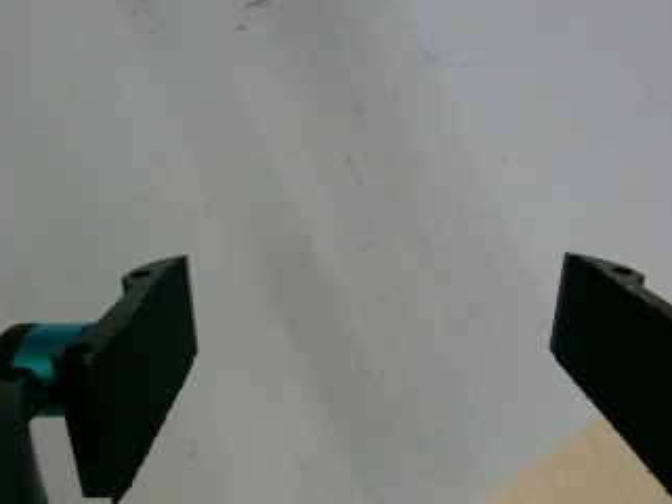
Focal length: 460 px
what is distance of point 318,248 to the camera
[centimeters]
22.5 cm
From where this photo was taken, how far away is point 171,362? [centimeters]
9.0 cm
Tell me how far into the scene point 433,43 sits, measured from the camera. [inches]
9.5 in
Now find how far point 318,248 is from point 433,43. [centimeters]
12.5 cm
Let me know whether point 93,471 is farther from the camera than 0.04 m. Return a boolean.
true
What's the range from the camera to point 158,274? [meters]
0.089 m
